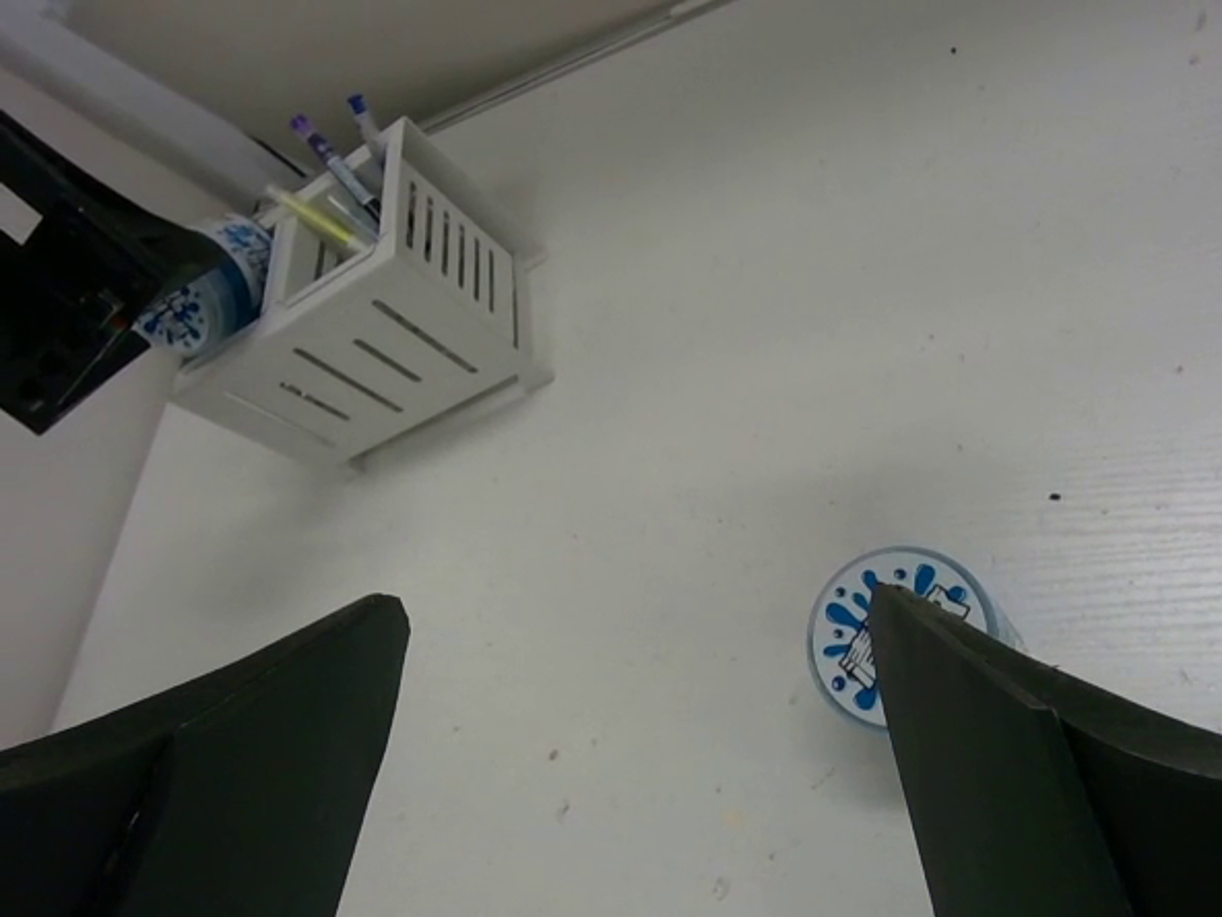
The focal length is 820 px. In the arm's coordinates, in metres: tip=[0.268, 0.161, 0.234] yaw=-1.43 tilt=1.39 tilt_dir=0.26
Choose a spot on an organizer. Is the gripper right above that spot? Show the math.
Organizer: pixel (368, 341)
Spot straight below the gripper: (940, 769)
Gap right in the picture ≈ -0.240 m
Gap up in the picture ≈ 0.227 m
Picture right, in the arm's axes = (cos(yaw), sin(yaw)) = (cos(-1.43), sin(-1.43)) = (0.140, -0.990)
Picture up, in the arm's axes = (-sin(yaw), cos(yaw)) = (0.990, 0.140)
Move = gap right * picture right + gap up * picture up = -0.240 * (0.140, -0.990) + 0.227 * (0.990, 0.140) = (0.191, 0.269) m
New position = tip + move = (0.268, 0.161) + (0.191, 0.269) = (0.459, 0.430) m
Distance to move = sqrt(0.191^2 + 0.269^2) = 0.330 m
Lined up (within 0.02 m)? 0.330 >= 0.02, so no
